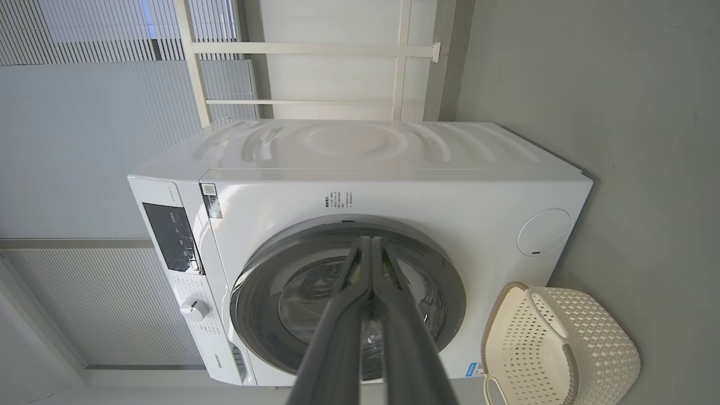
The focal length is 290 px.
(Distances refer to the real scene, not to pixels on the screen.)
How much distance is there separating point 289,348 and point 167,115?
1.168 metres

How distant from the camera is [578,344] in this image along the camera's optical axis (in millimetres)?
400

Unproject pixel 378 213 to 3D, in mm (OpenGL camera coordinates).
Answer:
(31, -19, -485)

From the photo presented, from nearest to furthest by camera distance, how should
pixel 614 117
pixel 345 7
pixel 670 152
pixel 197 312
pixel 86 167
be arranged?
pixel 670 152 → pixel 614 117 → pixel 197 312 → pixel 345 7 → pixel 86 167

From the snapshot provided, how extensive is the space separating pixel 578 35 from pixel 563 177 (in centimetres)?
29.1

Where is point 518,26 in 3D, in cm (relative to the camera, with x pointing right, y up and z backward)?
(41.2, 45.5, -72.9)

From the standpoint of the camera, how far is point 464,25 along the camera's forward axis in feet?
3.361

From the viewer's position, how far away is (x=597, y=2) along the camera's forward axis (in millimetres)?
477

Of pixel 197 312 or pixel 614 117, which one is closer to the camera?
pixel 614 117

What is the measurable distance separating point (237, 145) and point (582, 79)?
0.674 m

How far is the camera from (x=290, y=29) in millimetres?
1068

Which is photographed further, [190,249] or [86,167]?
[86,167]

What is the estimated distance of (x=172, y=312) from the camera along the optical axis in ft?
5.959

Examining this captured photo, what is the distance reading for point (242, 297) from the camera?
513mm

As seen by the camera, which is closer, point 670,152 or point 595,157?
point 670,152

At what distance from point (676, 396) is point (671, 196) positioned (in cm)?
27.7

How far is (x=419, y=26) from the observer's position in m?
1.089

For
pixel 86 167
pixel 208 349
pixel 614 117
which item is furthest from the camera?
pixel 86 167

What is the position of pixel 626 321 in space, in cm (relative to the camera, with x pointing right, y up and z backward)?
(42.7, -19.1, -44.8)

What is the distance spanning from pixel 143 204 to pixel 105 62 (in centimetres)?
113.4

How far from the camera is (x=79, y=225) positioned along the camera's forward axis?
1520 millimetres

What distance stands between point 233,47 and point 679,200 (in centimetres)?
117.3

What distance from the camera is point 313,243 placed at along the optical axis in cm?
46.0
